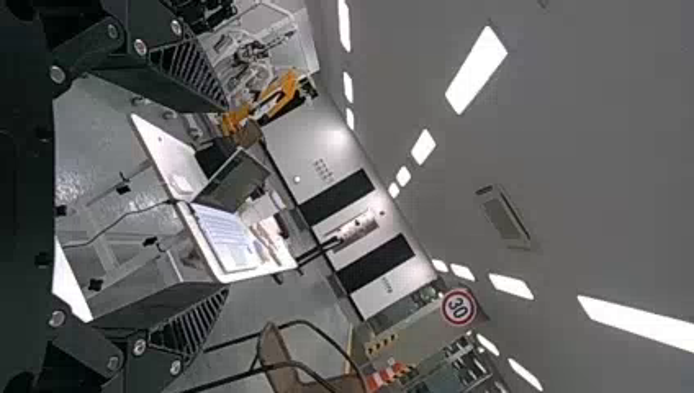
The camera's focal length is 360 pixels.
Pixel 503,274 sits 5.27 meters from the camera.
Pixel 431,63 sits 3.81 meters from the camera.
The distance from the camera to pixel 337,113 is 9.03 meters.
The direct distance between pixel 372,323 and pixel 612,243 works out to 7.95 meters.
